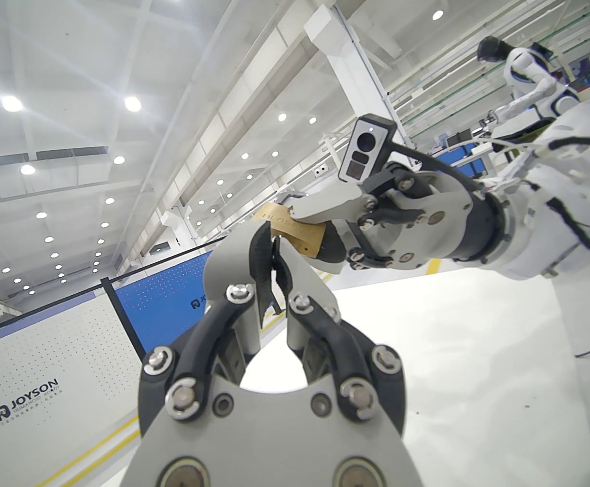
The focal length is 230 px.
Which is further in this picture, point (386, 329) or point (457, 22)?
point (457, 22)

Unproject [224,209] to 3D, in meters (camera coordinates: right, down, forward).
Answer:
(-2.418, -1.146, 7.762)

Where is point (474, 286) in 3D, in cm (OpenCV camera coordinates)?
(37.0, 8.9, 48.1)

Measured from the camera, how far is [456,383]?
29.4 cm

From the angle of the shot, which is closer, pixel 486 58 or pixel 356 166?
pixel 356 166

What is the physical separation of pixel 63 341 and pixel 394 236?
231.0 cm

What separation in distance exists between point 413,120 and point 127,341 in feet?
23.991

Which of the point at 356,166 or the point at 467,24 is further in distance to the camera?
the point at 467,24

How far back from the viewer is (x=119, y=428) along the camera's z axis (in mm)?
1571

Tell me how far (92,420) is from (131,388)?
1.038ft

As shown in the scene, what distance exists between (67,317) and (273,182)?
6584 millimetres

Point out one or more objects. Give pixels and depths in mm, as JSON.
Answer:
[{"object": "brown paper packet", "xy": [297, 231], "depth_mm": 151}]

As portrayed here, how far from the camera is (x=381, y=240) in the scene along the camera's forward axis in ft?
0.578

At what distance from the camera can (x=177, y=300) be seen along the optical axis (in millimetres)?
2126

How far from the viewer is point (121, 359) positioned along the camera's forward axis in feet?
5.599

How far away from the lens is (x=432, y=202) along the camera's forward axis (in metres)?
0.152

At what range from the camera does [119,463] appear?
4.125ft

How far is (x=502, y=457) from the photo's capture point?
0.192 metres
